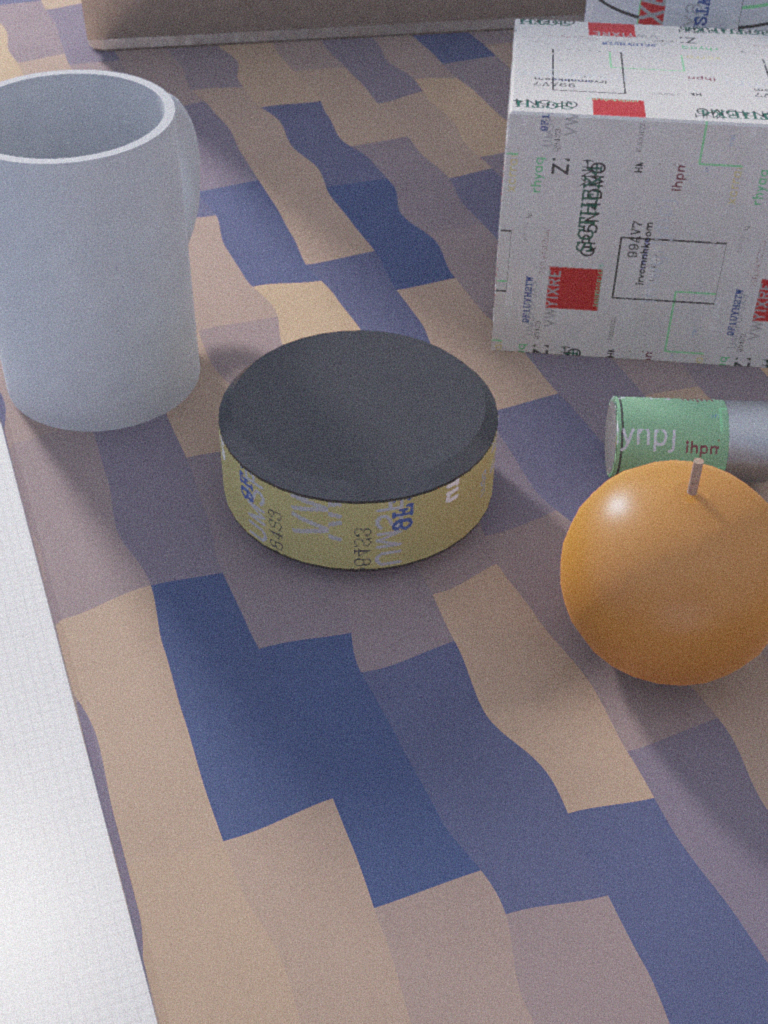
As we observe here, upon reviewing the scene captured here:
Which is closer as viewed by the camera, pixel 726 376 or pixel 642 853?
pixel 642 853

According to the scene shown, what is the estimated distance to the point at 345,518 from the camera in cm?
36.7

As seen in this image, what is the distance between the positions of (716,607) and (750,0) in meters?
0.276

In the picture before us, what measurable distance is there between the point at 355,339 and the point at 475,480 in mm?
69

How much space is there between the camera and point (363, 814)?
1.053 ft

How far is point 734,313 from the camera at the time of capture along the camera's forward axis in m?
0.455

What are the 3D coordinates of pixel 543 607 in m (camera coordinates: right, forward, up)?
(0.046, 0.376, -0.028)

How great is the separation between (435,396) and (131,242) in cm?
10.5

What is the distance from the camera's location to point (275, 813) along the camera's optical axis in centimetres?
32.1

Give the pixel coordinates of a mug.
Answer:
(96, 248)

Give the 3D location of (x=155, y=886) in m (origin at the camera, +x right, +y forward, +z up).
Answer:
(-0.054, 0.305, -0.088)

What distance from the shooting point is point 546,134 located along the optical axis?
41.9cm

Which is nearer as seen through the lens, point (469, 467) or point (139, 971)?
point (469, 467)

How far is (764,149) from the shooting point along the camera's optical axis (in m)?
0.415

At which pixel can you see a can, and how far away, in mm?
(358, 450), 374 mm

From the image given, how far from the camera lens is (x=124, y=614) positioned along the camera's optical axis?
0.372 metres

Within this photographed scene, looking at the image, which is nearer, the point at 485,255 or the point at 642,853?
the point at 642,853

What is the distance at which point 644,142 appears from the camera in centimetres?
41.8
